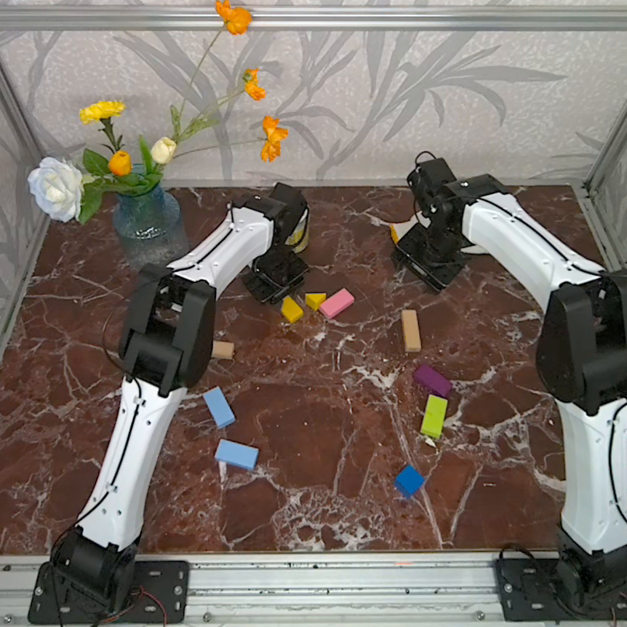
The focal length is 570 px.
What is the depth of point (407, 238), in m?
0.902
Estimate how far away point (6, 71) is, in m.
1.036
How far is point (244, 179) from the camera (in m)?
1.269
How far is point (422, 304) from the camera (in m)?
1.048
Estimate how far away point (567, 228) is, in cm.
116.2
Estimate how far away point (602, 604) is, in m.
0.690
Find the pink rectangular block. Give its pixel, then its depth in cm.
(336, 304), 103.4 cm
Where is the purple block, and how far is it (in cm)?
(436, 380), 94.8 cm
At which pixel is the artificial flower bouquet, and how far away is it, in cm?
(60, 189), 76.0 cm
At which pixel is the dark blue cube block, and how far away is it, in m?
(409, 481), 0.839 m
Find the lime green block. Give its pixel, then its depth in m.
(433, 423), 0.894 m
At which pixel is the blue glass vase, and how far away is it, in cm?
(154, 215), 101.2 cm
